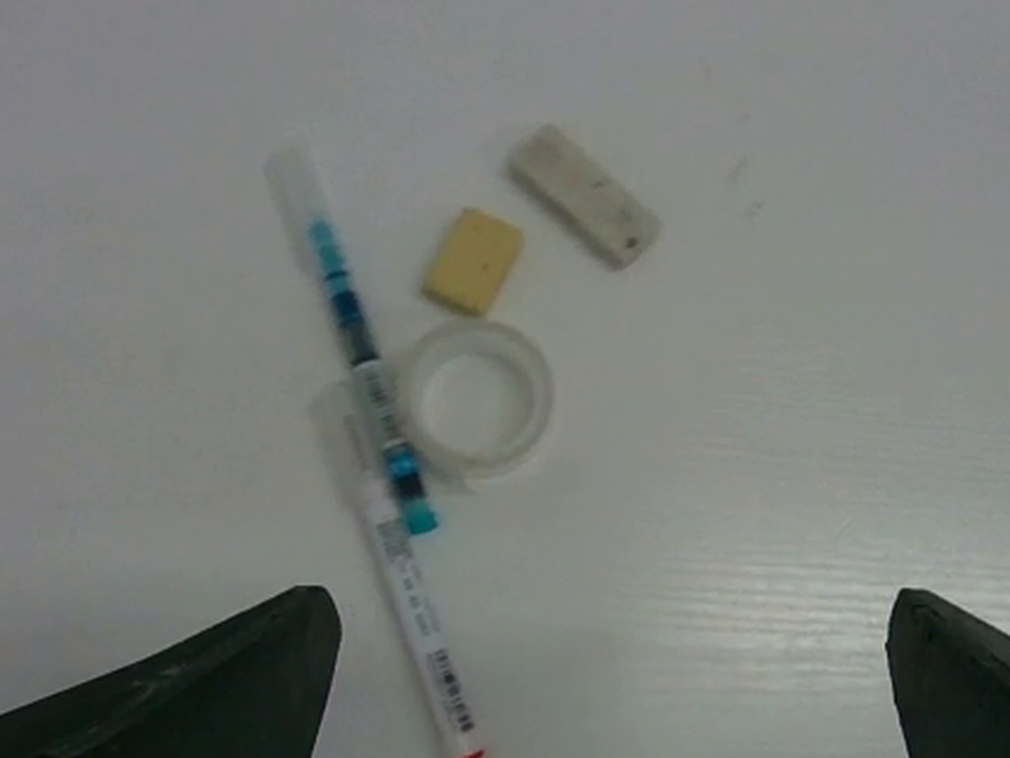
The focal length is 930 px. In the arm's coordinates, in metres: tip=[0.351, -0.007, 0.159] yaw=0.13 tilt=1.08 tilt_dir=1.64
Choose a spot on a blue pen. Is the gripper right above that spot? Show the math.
Blue pen: pixel (293, 173)
Spot straight below the gripper: (570, 645)
Error right in the picture ≈ -0.098 m
Error up in the picture ≈ 0.160 m
Picture right, in the arm's axes = (cos(yaw), sin(yaw)) = (cos(0.13), sin(0.13)) = (0.992, 0.130)
Picture up, in the arm's axes = (-sin(yaw), cos(yaw)) = (-0.130, 0.992)
Move = error right · picture right + error up · picture up = -0.098 · (0.992, 0.130) + 0.160 · (-0.130, 0.992) = (-0.118, 0.146) m
Target = tip + move = (0.351, -0.007) + (-0.118, 0.146) = (0.233, 0.139) m
Distance to move = √((-0.118)² + 0.146²) = 0.188 m
Lined up (within 0.02 m)? 0.188 ≥ 0.02, so no
